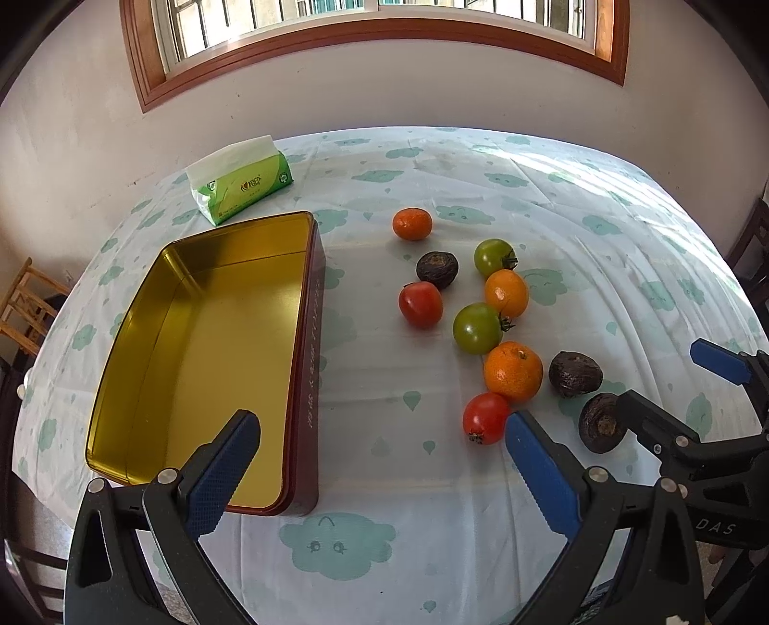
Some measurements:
Can you tell whether the small red tomato seen at (420, 302) is broader than 2 centimetres? (yes/no)
Yes.
The dark brown fruit seen at (575, 374) — depth? Say it as you would aloud.
Sixteen centimetres.
For the small red tomato seen at (420, 302) and the green tissue pack seen at (249, 170), which is farther from the camera?
The green tissue pack.
